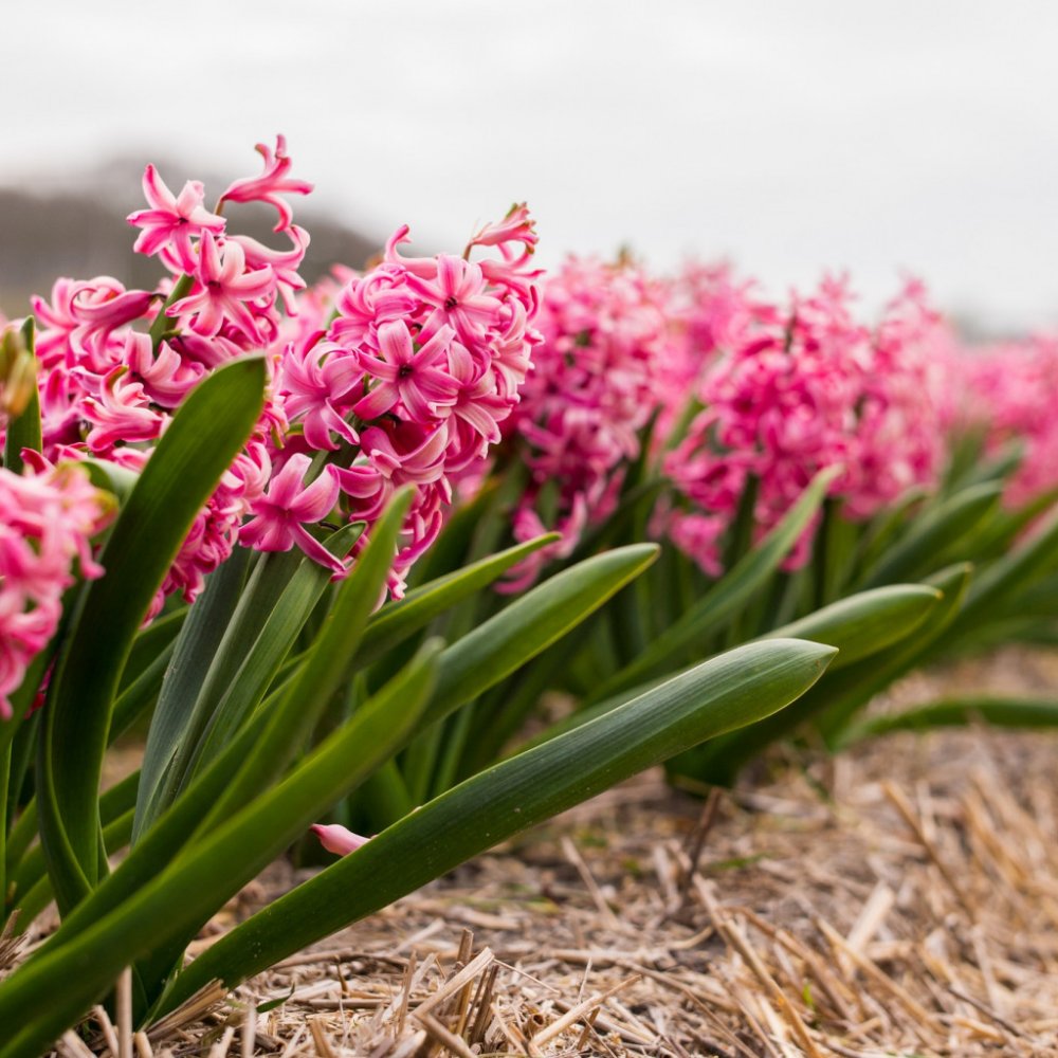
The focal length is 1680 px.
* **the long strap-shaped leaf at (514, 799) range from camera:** 46 cm
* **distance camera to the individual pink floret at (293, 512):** 46 cm
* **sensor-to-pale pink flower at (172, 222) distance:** 46 cm
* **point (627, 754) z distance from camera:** 46 cm
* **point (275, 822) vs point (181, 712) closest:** point (275, 822)
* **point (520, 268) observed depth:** 48 cm
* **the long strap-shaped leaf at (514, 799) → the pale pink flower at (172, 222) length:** 18 cm
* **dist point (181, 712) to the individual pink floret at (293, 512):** 7 cm
